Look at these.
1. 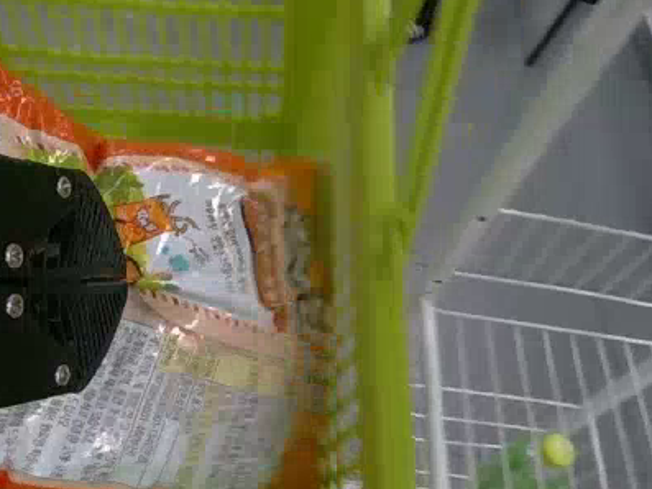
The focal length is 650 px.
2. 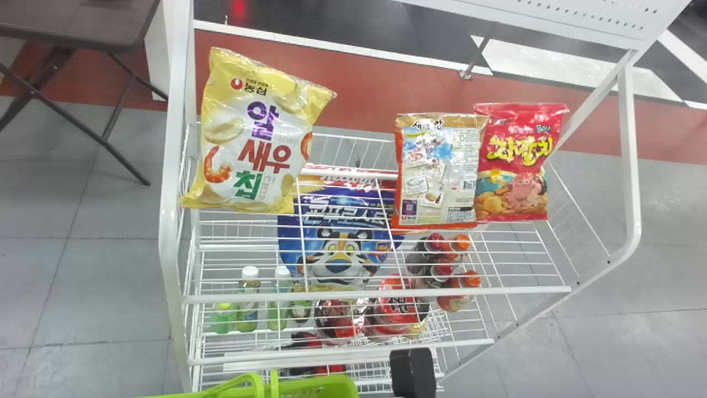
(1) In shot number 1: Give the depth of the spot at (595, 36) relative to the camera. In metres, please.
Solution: 0.300 metres
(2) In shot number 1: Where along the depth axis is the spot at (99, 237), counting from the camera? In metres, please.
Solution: 0.157 metres
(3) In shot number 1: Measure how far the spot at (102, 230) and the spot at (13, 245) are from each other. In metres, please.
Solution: 0.030 metres
